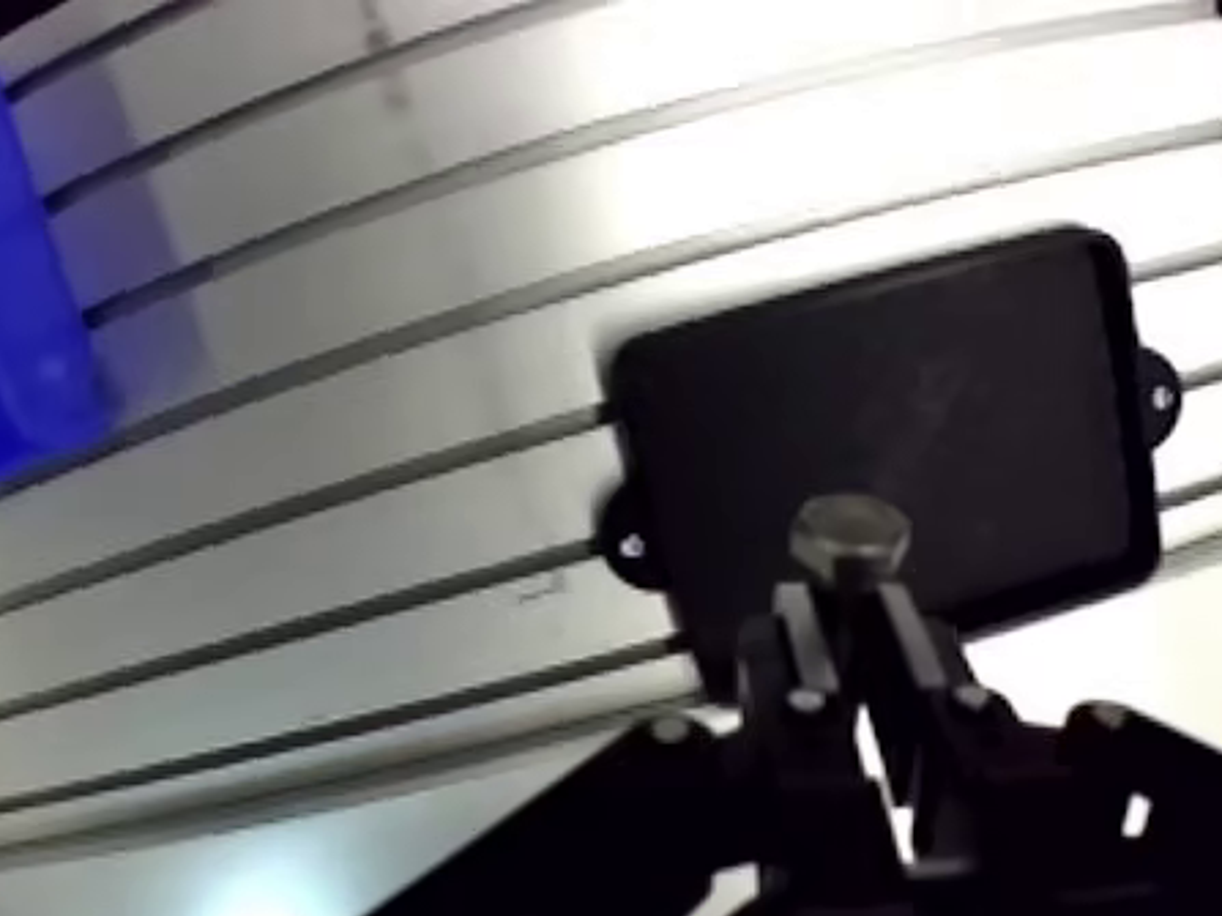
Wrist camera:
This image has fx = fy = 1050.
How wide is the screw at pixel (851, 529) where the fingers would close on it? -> 0.8 inches or so.
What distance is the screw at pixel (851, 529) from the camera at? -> The camera is 6.7 inches from the screw at pixel (851, 529).
